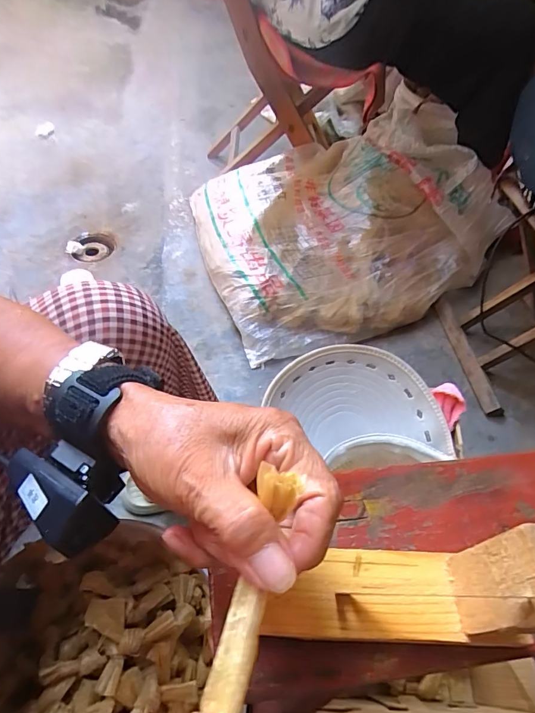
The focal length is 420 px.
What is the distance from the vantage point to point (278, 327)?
2.892 feet

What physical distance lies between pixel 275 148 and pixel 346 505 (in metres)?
1.02

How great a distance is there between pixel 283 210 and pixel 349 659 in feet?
2.87

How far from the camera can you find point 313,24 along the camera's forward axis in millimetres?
828

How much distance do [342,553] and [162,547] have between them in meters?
0.25

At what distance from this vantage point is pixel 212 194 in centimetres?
98.8

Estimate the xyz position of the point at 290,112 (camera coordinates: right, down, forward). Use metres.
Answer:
(0.053, -0.569, 1.006)

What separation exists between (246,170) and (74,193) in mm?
595

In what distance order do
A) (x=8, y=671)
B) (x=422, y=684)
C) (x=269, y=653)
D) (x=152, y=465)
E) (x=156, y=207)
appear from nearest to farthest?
(x=152, y=465) → (x=269, y=653) → (x=8, y=671) → (x=422, y=684) → (x=156, y=207)

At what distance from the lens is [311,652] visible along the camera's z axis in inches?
9.09

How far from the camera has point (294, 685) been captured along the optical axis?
0.732ft

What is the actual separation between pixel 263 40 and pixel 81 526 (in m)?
0.98

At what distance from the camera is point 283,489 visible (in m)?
0.16

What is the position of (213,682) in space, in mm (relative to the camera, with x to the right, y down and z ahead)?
(-20, 120, 150)

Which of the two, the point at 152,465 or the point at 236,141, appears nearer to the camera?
the point at 152,465

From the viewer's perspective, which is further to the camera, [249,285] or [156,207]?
[156,207]

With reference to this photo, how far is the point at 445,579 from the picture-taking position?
0.24m

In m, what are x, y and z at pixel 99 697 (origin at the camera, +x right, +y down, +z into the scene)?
(-0.137, 0.280, 0.331)

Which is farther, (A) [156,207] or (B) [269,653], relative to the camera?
(A) [156,207]

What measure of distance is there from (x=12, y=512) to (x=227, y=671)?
0.25 meters

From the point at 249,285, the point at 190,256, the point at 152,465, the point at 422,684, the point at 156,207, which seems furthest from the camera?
the point at 156,207

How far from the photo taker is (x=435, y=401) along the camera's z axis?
51.8 centimetres

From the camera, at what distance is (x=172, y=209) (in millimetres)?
1129
